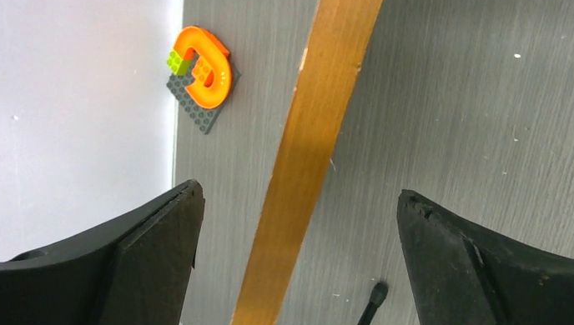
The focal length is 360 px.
> What's the distance to point (349,293) from the camera position? Answer in inches.
19.3 inches
> Relative to the camera, is point (133,143) farther off than the table near (495,74)? (yes/no)
yes
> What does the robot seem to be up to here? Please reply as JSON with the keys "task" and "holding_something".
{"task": "unclear, possibly approaching an object on the surface with an open gripper", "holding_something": false}
> Which sits further from the lens, the orange toy near (203,74) or point (165,201)?
the orange toy near (203,74)
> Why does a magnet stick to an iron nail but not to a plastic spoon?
Iron is magnetic; plastic isn't.
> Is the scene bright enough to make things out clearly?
Yes, the lighting is fairly even and bright enough to see things clearly.
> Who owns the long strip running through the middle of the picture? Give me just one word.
Unknown
